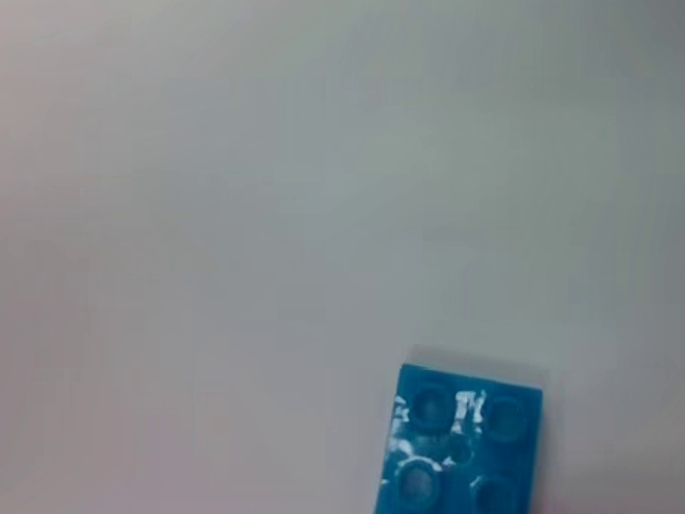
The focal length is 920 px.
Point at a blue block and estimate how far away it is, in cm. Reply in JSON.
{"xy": [461, 445], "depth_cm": 19.1}
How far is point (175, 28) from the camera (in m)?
0.23
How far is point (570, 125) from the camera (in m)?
0.22
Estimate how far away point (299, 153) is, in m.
0.22
